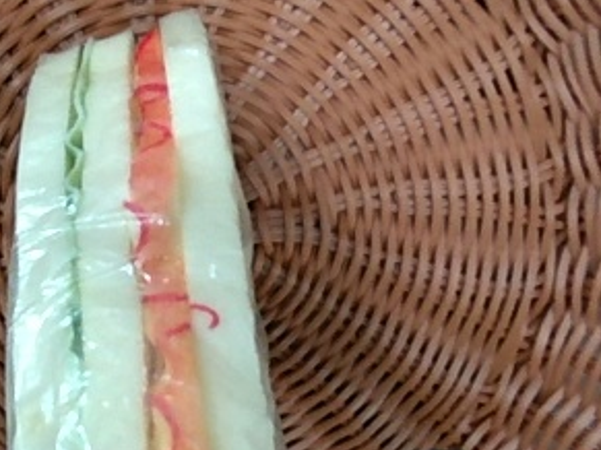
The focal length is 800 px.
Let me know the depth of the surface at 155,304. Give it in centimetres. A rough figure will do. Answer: It's about 16cm away.
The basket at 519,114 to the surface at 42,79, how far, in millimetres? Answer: They're about 131mm apart.
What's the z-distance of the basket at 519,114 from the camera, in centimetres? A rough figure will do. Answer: It's about 23cm away.
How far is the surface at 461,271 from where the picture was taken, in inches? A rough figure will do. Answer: 9in from the camera.
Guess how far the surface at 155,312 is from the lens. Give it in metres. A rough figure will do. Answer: Roughly 0.15m.
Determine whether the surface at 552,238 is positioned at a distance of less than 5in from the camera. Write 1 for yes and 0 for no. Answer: 0
